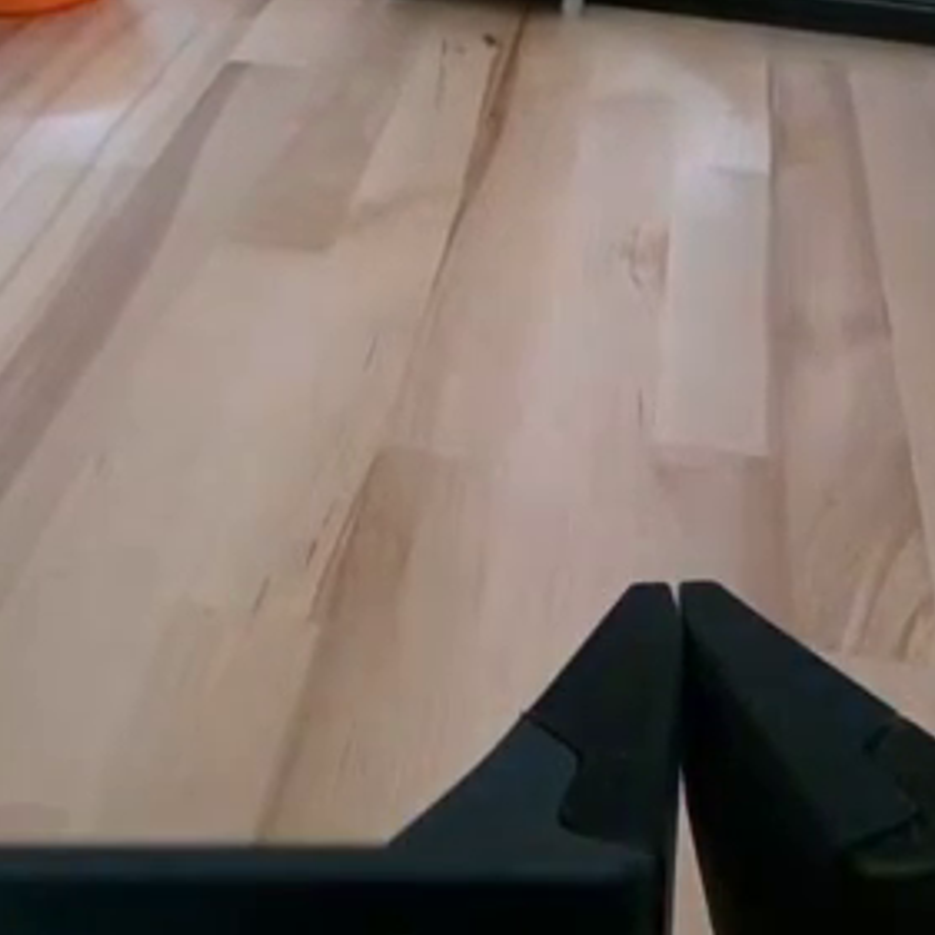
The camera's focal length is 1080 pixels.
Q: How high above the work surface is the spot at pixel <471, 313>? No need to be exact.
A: Approx. 0 cm.
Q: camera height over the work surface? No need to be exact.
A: Approx. 27 cm.
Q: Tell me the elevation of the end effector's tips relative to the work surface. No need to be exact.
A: Approx. 18 cm.
